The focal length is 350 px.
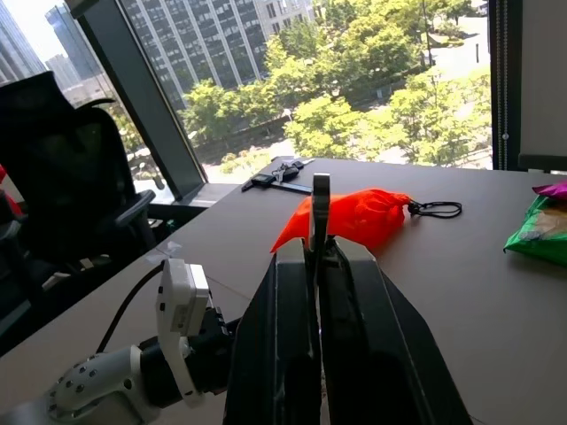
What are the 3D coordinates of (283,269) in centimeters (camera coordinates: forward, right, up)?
(7.7, 0.1, -1.0)

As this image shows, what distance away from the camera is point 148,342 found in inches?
11.38

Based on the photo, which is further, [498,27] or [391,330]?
[498,27]

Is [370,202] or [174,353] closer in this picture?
[174,353]

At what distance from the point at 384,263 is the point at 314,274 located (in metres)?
0.415

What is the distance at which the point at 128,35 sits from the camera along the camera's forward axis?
1.320m

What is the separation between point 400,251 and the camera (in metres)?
0.484

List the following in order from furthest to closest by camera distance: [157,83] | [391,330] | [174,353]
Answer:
[157,83]
[174,353]
[391,330]

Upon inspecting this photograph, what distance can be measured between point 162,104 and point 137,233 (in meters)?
0.647

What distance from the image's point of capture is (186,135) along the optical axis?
146.5 centimetres

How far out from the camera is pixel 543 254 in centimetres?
38.6

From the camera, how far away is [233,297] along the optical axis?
50.2cm

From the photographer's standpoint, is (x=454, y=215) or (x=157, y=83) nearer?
(x=454, y=215)

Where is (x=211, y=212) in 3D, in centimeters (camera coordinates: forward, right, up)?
(78.7, -15.0, 1.9)

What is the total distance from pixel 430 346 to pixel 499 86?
79.8 centimetres

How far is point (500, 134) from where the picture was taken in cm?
73.1

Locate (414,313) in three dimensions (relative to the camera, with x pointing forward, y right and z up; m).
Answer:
(0.068, 0.026, -0.017)

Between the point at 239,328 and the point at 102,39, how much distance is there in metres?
1.494

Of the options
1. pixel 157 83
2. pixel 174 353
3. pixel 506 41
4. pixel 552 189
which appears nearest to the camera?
pixel 174 353

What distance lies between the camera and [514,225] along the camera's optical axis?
45.4cm

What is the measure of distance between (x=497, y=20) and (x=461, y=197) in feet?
1.169

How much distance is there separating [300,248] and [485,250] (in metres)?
0.427

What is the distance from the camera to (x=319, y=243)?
0.085 metres
